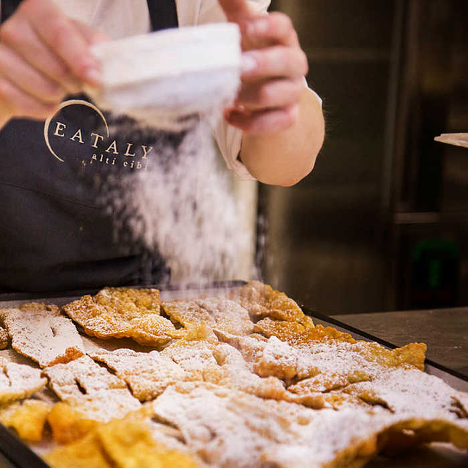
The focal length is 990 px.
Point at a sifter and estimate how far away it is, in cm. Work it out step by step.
Pixel: (170, 73)
Endpoints: (86, 89), (240, 61)
Apparent size = √((240 - 86)² + (89 - 61)²) = 157 px
True size ≈ 15.0 cm
Distance = focal length · true size / apparent size = 990 · 15.0 / 157 = 94.6 cm
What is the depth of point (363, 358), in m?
1.195
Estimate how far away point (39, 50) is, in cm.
95.4
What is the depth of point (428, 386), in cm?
112.0
